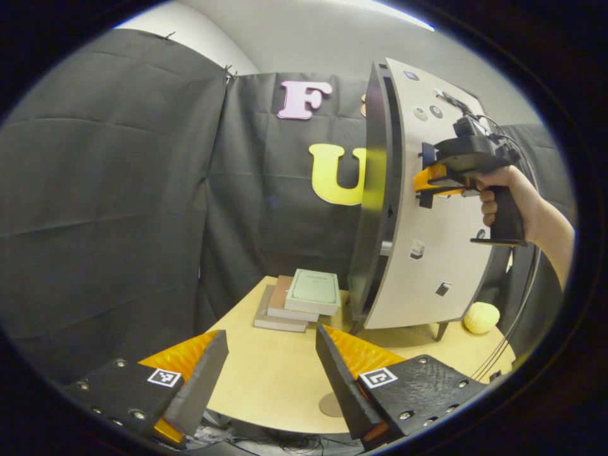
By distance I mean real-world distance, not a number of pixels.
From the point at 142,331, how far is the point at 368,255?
0.995m

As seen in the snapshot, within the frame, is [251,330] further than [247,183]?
No

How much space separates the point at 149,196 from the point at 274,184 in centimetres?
58.4

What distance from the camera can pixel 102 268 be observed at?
0.435m

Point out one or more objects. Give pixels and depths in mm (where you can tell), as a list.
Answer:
- wooden table (273, 380): 357 mm
- white cabinet door (437, 272)
- round cork coaster (331, 405)
- yellow ball (481, 316)

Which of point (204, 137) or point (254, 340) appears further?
point (204, 137)

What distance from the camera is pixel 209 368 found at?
82 mm

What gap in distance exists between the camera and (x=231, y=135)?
92.5 centimetres

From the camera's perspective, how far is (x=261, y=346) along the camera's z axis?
1.602 feet

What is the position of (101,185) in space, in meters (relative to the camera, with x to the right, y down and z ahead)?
(-0.678, -0.177, 0.410)

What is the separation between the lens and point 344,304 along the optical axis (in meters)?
0.810

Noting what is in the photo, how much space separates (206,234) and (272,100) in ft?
3.098

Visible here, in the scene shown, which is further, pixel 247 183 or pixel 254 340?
pixel 247 183

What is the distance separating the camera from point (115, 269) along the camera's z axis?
49.2 cm

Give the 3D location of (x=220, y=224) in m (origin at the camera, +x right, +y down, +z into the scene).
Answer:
(-0.426, -0.021, 0.967)

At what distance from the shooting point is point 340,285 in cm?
100.4

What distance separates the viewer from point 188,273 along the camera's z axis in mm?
859

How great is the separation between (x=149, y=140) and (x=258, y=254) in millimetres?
813
